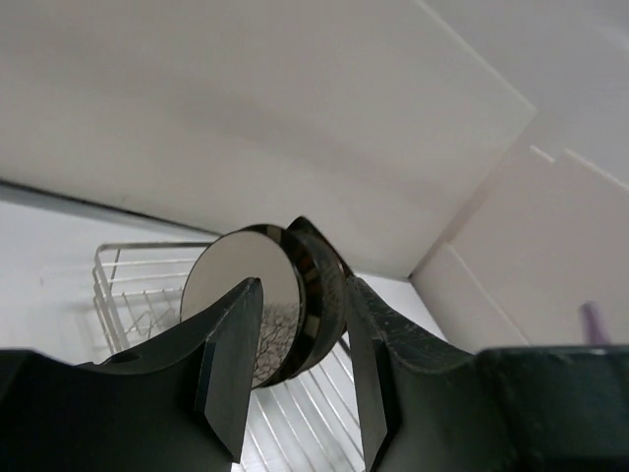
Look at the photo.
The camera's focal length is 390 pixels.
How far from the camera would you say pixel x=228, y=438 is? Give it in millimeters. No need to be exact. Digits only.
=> 94
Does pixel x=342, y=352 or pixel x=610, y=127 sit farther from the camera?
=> pixel x=610, y=127
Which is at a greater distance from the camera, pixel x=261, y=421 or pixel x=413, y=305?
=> pixel x=413, y=305
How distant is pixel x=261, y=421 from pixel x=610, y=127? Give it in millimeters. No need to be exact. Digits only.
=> 1113
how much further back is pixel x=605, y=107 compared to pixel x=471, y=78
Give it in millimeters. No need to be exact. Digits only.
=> 179
